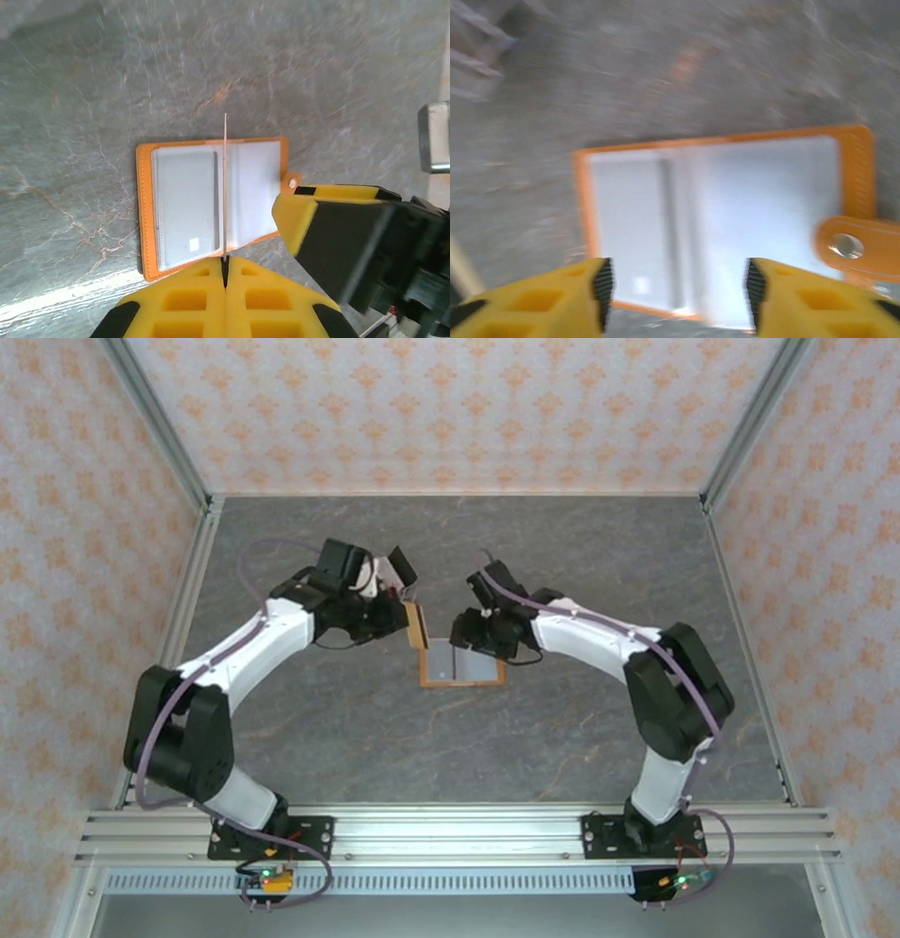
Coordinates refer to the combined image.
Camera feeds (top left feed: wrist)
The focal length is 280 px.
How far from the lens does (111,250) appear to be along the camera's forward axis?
0.642 feet

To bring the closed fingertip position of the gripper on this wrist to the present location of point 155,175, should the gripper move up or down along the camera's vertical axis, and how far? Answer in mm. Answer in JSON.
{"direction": "up", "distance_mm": 31}

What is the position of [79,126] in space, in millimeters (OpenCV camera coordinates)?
(-90, -27, 174)

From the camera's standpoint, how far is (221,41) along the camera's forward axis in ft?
0.757

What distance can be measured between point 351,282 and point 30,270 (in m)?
0.186

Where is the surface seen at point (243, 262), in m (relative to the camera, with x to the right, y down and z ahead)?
(0.007, 0.028, 0.085)

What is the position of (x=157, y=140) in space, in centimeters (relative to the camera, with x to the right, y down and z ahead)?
(-4.8, -2.2, 20.7)

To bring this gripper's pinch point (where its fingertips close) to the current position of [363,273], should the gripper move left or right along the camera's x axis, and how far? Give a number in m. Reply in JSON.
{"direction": "right", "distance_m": 0.073}

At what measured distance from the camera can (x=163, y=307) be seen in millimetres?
65

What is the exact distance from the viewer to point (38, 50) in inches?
6.19

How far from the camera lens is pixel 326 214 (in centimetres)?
15.0

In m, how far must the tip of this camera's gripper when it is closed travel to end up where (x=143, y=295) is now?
0.034

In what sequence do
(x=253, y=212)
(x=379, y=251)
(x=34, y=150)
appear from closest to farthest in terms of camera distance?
(x=379, y=251), (x=34, y=150), (x=253, y=212)

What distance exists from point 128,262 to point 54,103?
0.393 feet

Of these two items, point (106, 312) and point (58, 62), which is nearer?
point (58, 62)

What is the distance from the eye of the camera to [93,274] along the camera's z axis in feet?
0.622

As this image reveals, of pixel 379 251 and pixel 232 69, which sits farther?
pixel 232 69

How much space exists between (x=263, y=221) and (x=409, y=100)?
1.263 ft

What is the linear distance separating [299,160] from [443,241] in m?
0.186

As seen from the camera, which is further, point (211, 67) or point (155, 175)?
point (211, 67)

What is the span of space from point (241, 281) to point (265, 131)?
8.47 inches

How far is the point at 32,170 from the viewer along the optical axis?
0.162 m

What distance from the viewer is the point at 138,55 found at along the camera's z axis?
191 mm

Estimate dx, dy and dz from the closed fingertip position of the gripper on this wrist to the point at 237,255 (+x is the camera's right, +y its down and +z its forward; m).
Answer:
(0.014, 0.049, 0.177)

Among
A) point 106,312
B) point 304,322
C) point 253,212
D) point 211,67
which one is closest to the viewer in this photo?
point 304,322

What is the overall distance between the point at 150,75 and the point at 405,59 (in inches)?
17.52

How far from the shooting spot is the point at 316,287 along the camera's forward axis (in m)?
0.363
